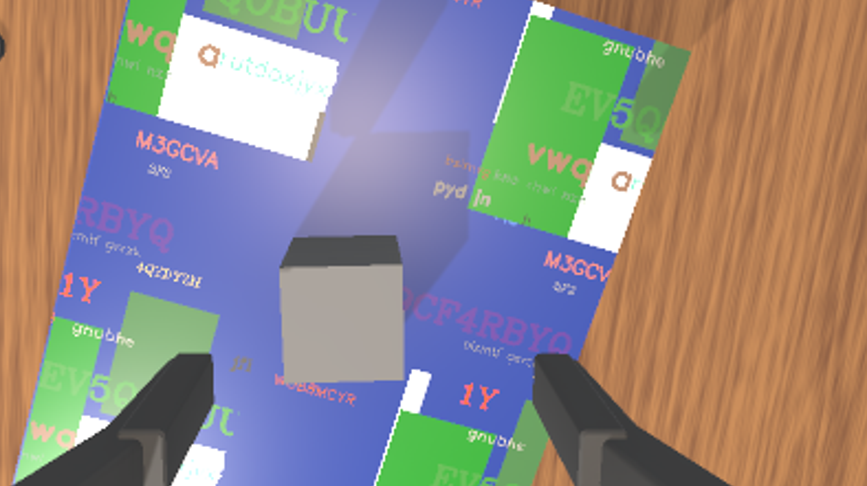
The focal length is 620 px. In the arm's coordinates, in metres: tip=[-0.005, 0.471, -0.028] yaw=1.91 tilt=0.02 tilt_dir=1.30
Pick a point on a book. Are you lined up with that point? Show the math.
Book: at (326, 139)
Where the gripper would land: (372, 336)
Error right in the picture ≈ -0.012 m
Error up in the picture ≈ 0.046 m
Picture right, in the arm's axes = (cos(yaw), sin(yaw)) = (cos(1.91), sin(1.91)) = (-0.333, 0.943)
Picture up, in the arm's axes = (-sin(yaw), cos(yaw)) = (-0.943, -0.333)
Move = error right × picture right + error up × picture up = -0.012 × (-0.333, 0.943) + 0.046 × (-0.943, -0.333) = (-0.039, -0.027) m
New position = tip + move = (-0.005, 0.471) + (-0.039, -0.027) = (-0.044, 0.444) m
Distance to move = √((-0.039)² + (-0.027)²) = 0.047 m
Lined up (within 0.02 m)? 0.047 ≥ 0.02, so no
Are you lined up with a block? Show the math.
Block: at (342, 308)
Where the gripper would land: (372, 336)
Error right in the picture ≈ -0.007 m
Error up in the picture ≈ 0.007 m
Picture right, in the arm's axes = (cos(yaw), sin(yaw)) = (cos(1.91), sin(1.91)) = (-0.333, 0.943)
Picture up, in the arm's axes = (-sin(yaw), cos(yaw)) = (-0.943, -0.333)
Move = error right × picture right + error up × picture up = -0.007 × (-0.333, 0.943) + 0.007 × (-0.943, -0.333) = (-0.004, -0.009) m
New position = tip + move = (-0.005, 0.471) + (-0.004, -0.009) = (-0.009, 0.462) m
Distance to move = √((-0.004)² + (-0.009)²) = 0.010 m
Lined up (within 0.02 m)? 0.010 < 0.02, so yes
